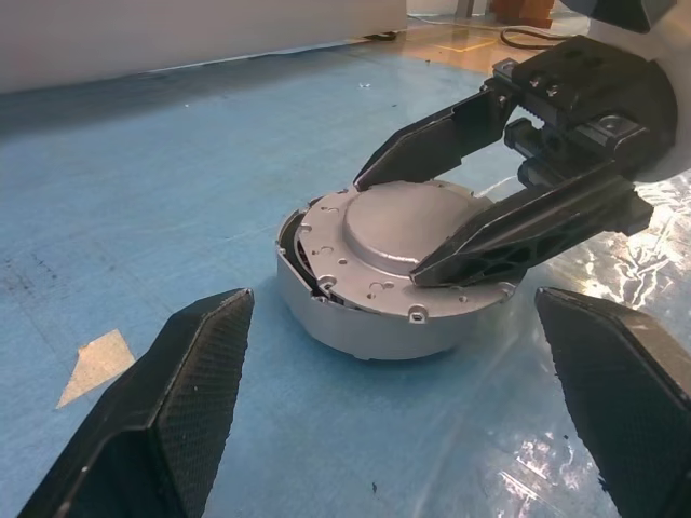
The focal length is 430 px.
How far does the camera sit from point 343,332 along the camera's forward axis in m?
0.154

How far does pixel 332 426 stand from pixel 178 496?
0.300 feet

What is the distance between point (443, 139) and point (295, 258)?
0.271ft

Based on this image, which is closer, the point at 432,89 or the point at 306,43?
the point at 432,89

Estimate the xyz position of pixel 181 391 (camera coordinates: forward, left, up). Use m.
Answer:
(0.062, 0.024, -0.019)

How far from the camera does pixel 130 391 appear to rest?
6.1 centimetres

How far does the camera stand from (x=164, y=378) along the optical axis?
6.2 cm

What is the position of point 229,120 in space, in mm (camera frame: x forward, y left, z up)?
(390, 107, 132)

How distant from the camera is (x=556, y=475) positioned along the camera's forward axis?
5.45 inches

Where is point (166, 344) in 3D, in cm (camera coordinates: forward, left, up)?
(7.0, 2.9, -1.4)

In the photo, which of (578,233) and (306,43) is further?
(306,43)

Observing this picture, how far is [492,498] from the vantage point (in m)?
0.132

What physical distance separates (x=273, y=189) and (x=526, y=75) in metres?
0.174

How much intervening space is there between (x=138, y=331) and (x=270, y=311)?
5.6 centimetres

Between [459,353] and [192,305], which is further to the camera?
[459,353]

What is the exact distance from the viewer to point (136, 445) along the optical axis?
0.056 meters

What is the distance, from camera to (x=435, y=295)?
144mm

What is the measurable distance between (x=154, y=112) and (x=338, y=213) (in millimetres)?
301

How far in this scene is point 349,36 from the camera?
0.675 m

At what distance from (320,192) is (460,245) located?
0.167 meters

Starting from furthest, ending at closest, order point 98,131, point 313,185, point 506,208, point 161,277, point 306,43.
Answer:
point 306,43, point 98,131, point 313,185, point 161,277, point 506,208

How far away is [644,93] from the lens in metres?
0.138

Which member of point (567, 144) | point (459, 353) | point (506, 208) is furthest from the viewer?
point (459, 353)
